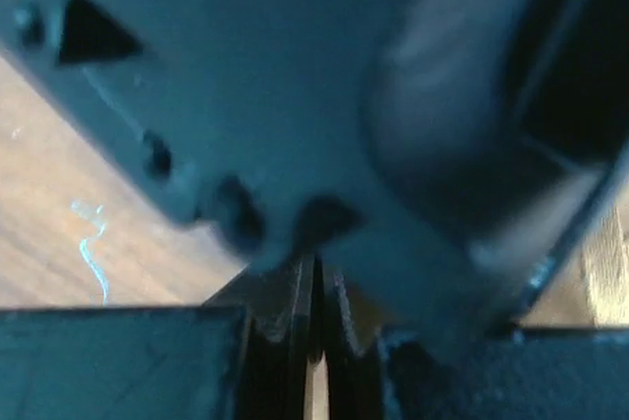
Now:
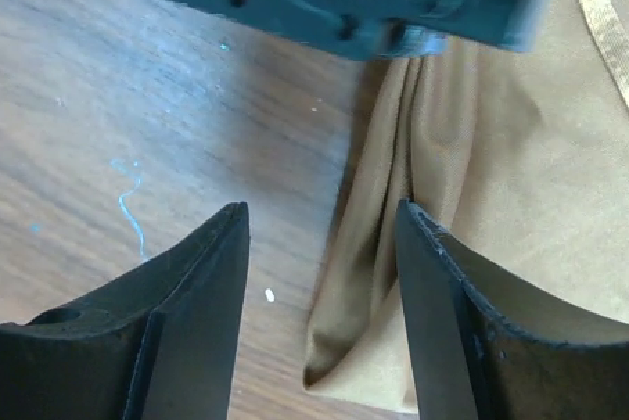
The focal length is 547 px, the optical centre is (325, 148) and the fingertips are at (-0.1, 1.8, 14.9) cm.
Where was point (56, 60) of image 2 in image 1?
[10, 89]
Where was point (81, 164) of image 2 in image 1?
[38, 204]
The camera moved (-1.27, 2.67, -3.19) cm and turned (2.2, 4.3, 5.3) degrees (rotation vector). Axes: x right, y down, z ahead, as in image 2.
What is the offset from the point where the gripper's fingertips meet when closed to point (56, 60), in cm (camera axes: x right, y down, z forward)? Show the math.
Same point in image 1: (10, 89)
Lens distortion: small
With the camera's turn undone = (10, 89) rotated by (-2.2, -4.3, -5.3) degrees = (-50, 140)
Disparity in x = -50 − 56 = -106 px
Pixels from centre = -50 − 325 = -375 px
Depth = (focal length × move right − pixels from centre × move ahead) / disparity = (547 × (-1.27) − (-375) × (-3.19)) / (-106) = (-694.69 − 1196.25) / (-106) = -1890.94 / (-106) = 17.8 cm
Right of the camera = (x − centre x) × depth / focal length = (56 − 325) × 17.8 / 547 = -8.8 cm
Down from the camera = (y − centre y) × depth / focal length = (60 − 148) × 17.8 / 547 = -2.9 cm
From the fingertips = (right, down, depth) − fingertips = (-8.8, -2.9, 17.8) − (-0.1, 1.8, 14.9) = (-8.7, -4.7, 2.9) cm
Between the fingers? no
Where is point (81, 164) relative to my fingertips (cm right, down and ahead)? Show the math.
Same point in image 1: (38, 204)
Lens distortion: small
With the camera's turn undone = (38, 204) rotated by (-2.2, -4.3, -5.3) degrees = (-11, 258)
Disparity in y = 258 − 164 = 94 px
Pixels from centre = 258 − 148 = 110 px
Depth = (focal length × move down − pixels from centre × move ahead) / disparity = (547 × 2.67 − 110 × (-3.19)) / 94 = (1460.49 − (-350.9)) / 94 = 1811.39 / 94 = 19.3 cm
Right of the camera = (x − centre x) × depth / focal length = (81 − 325) × 19.3 / 547 = -8.6 cm
Down from the camera = (y − centre y) × depth / focal length = (164 − 148) × 19.3 / 547 = 0.6 cm
From the fingertips = (right, down, depth) − fingertips = (-8.6, 0.6, 19.3) − (-0.1, 1.8, 14.9) = (-8.5, -1.2, 4.4) cm
Between the fingers? no
